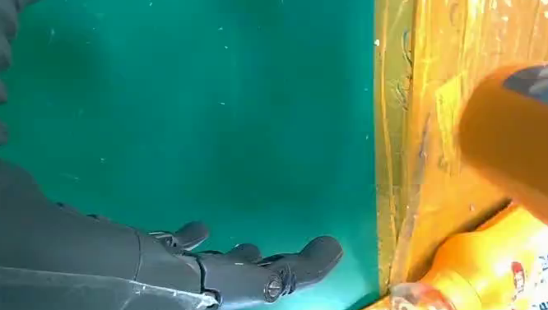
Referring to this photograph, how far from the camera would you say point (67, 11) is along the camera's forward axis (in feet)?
0.48

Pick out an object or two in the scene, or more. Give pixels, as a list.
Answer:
- bottle [535, 150]

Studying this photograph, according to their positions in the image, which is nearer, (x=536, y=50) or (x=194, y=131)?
(x=194, y=131)

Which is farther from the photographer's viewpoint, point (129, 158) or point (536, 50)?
point (536, 50)

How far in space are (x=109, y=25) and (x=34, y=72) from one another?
0.128ft

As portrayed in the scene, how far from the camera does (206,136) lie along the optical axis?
0.20 metres

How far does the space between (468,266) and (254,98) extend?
10.55 inches

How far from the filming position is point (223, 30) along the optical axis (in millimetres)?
183

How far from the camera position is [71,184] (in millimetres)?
176

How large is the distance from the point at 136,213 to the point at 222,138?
2.60 inches

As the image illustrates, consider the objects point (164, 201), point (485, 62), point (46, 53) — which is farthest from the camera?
point (485, 62)

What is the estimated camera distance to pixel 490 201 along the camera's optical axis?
0.37 metres

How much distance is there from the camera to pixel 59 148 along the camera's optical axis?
0.546 ft

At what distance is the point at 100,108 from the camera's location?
0.17 metres

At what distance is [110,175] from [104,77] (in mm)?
52

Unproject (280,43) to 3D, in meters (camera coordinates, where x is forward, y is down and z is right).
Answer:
(0.201, -0.062, 0.003)

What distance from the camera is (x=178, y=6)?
168 millimetres

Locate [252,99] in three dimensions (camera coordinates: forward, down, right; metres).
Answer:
(0.207, -0.032, -0.013)
